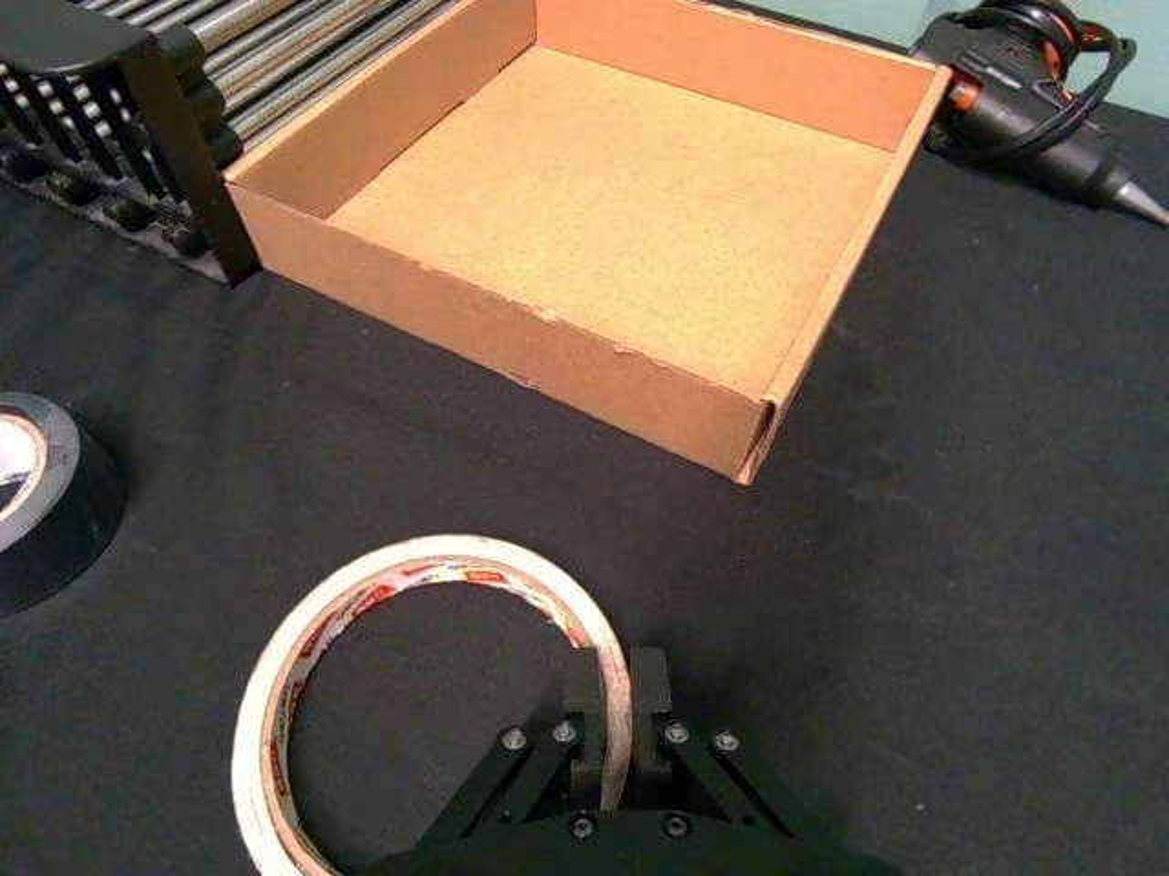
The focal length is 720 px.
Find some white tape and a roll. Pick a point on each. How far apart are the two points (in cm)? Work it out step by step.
White tape: pixel (391, 570), depth: about 19.1 cm
Roll: pixel (63, 497), depth: about 18.7 cm
Difference in the image plane: about 8.8 cm
Depth difference = 19.1 - 18.7 = 0.4 cm
Straight-line distance = sqrt(difference in the image plane^2 + depth difference^2) = sqrt(8.8^2 + 0.4^2) = 8.8 cm
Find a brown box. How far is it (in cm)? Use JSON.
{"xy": [614, 199], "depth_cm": 29.3}
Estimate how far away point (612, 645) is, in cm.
18.2
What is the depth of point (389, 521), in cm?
20.9
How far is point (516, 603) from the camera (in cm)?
19.5
